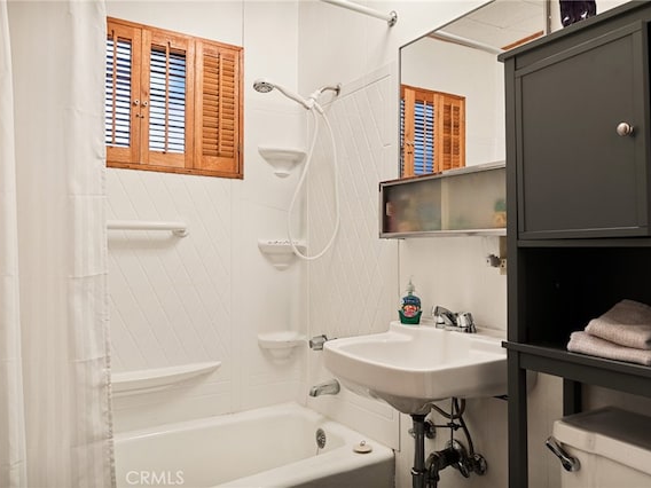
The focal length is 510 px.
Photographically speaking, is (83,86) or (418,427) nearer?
(83,86)

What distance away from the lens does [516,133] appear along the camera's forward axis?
1284 millimetres

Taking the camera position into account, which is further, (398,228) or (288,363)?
(288,363)

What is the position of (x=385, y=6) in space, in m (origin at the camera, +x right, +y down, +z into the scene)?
(0.27, -1.05, 2.27)

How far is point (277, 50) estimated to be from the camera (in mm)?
2833

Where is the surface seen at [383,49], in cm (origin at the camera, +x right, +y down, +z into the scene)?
(25, -85, 225)

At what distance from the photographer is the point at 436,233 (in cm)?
182

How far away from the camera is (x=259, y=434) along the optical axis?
8.53 feet

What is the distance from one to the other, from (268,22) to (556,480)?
2.50 m

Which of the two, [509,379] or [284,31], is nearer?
[509,379]

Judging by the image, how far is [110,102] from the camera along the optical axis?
2388mm

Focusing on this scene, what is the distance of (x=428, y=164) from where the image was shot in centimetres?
197

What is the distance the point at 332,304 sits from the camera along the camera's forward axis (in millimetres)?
2570

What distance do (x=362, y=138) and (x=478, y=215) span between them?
0.84 metres

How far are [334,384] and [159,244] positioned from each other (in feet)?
3.51

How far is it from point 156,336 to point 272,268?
68cm

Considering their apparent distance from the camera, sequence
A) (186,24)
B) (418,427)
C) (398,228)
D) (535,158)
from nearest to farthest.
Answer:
(535,158) < (418,427) < (398,228) < (186,24)

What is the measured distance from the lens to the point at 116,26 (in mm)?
2406

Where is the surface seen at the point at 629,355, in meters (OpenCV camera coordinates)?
(0.62, 0.23, 1.04)

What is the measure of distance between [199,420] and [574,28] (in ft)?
7.42

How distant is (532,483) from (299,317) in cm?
153

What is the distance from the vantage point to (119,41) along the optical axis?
2.43 meters

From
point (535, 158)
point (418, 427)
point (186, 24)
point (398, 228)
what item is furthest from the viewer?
point (186, 24)
